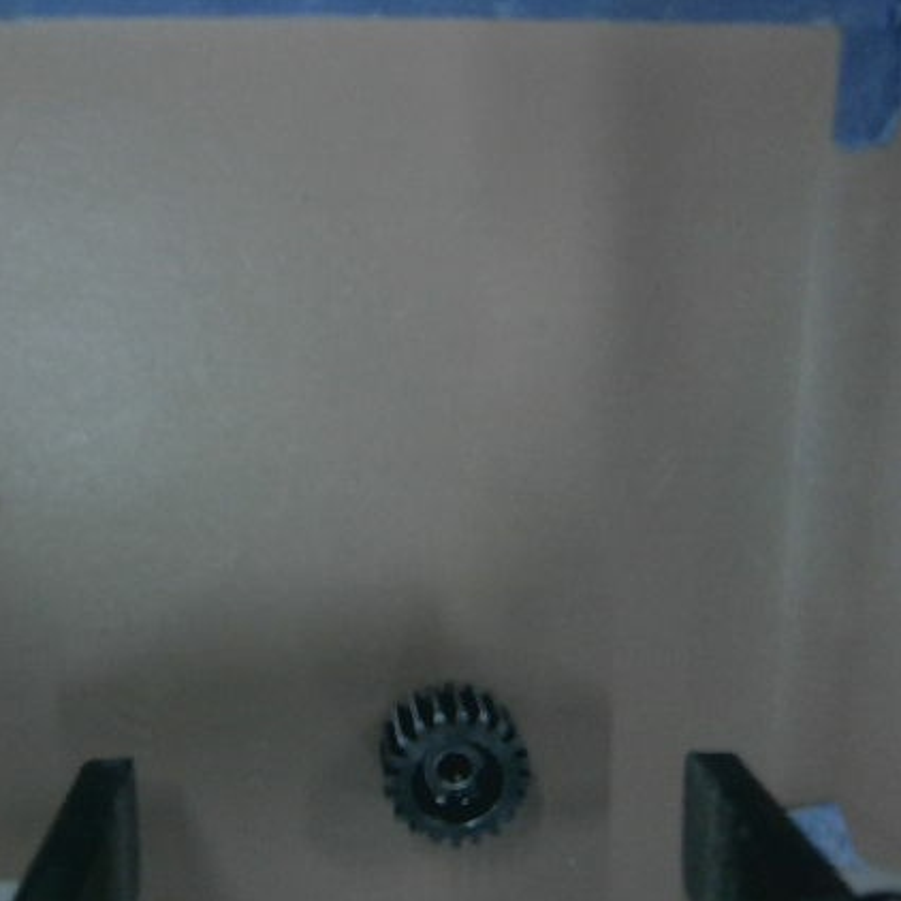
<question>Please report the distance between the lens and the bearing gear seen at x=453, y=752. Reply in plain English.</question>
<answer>The bearing gear seen at x=453, y=752 lies at roughly 15.2 cm from the camera.</answer>
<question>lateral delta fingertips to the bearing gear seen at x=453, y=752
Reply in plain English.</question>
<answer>The left/right displacement of the bearing gear seen at x=453, y=752 relative to the tool tip is 0.7 cm to the right.</answer>
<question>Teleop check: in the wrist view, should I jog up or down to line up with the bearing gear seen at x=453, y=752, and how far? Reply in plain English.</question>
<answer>For the arm to point straight at the bearing gear seen at x=453, y=752, its up/down shift in the gripper's own frame is 0.9 cm up.</answer>
